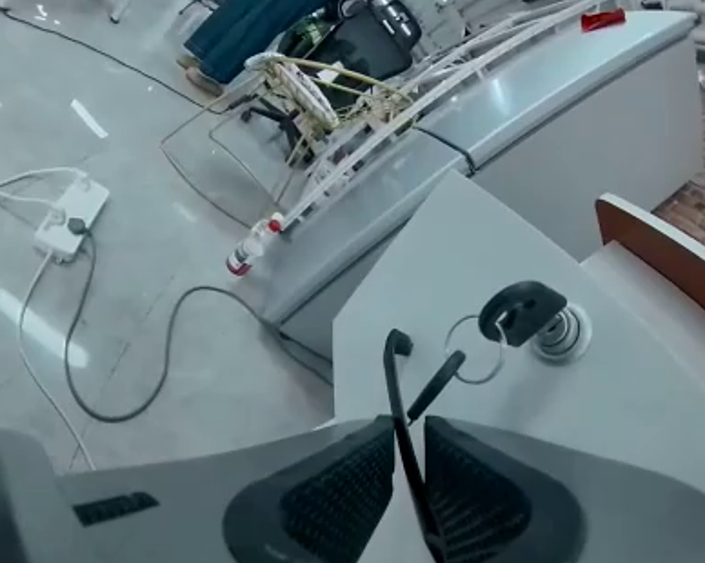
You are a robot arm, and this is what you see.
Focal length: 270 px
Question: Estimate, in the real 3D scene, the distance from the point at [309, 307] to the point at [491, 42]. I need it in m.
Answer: 1.707 m

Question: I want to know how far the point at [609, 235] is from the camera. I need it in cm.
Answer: 23.8 cm

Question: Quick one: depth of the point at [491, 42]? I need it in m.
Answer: 1.121 m

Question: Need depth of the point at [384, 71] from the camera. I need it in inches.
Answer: 56.6 in

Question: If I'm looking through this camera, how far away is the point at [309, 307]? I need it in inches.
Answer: 29.5 in

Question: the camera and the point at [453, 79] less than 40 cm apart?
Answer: nope

